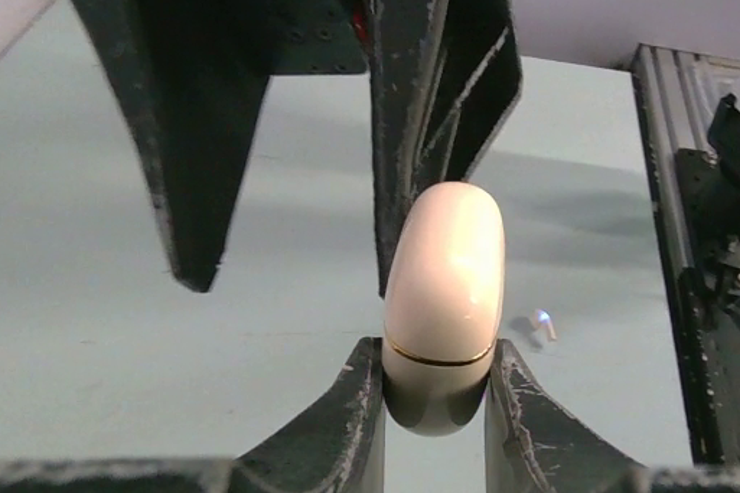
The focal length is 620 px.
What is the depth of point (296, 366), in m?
0.476
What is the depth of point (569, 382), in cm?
49.5
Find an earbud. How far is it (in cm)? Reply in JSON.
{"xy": [447, 267], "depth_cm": 11.4}
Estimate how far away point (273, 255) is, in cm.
53.8
